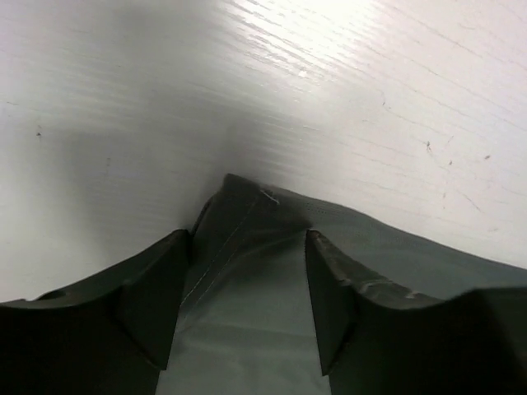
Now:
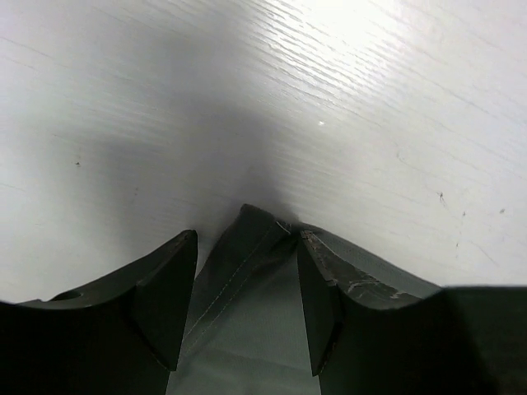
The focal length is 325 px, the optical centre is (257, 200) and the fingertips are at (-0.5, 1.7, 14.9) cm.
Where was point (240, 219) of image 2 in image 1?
[224, 191]
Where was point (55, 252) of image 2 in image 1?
[23, 236]
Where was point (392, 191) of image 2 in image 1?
[379, 144]
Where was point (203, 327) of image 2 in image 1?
[192, 302]
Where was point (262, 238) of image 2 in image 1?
[248, 210]
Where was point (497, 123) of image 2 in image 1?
[483, 64]
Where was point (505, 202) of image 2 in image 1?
[490, 148]
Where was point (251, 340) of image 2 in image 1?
[244, 310]
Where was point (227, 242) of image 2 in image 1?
[212, 216]
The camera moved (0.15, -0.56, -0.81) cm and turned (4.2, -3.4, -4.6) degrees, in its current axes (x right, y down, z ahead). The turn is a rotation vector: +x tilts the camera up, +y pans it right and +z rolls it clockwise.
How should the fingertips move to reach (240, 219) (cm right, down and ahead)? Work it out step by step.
In image 1: (224, 191)
Lens distortion: small
Without the rotation = (224, 191) rotated by (-4.2, 3.4, 4.6) degrees = (243, 213)
Disparity in y = 213 - 219 = -6 px, too small to triangulate
Depth ~ 14.7 cm
Right of the camera = (x - centre x) * depth / focal length = (240 - 257) * 14.7 / 325 = -0.8 cm
Down from the camera = (y - centre y) * depth / focal length = (219 - 200) * 14.7 / 325 = 0.9 cm
From the fingertips = (right, down, depth) - fingertips = (-0.8, 0.9, 14.7) - (-0.5, 1.7, 14.9) = (-0.3, -0.8, -0.2) cm
If I closed now, would that point be between the fingertips? yes
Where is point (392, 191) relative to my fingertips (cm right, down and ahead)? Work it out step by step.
In image 1: (379, 144)
Lens distortion: small
Without the rotation = (379, 144) rotated by (-4.2, 3.4, 4.6) degrees = (404, 178)
Disparity in y = 178 - 191 = -13 px
Pixels from centre = 178 - 200 = -22 px
Depth = (focal length * move down - pixels from centre * move ahead) / disparity = (325 * (-0.56) - (-22) * (-0.81)) / (-13) = (-182 - 17.82) / (-13) = -199.82 / (-13) = 15.4 cm
Right of the camera = (x - centre x) * depth / focal length = (392 - 257) * 15.4 / 325 = 6.4 cm
Down from the camera = (y - centre y) * depth / focal length = (191 - 200) * 15.4 / 325 = -0.4 cm
From the fingertips = (right, down, depth) - fingertips = (6.4, -0.4, 15.4) - (-0.5, 1.7, 14.9) = (6.9, -2.1, 0.5) cm
If I closed now, would that point be between the fingertips? no
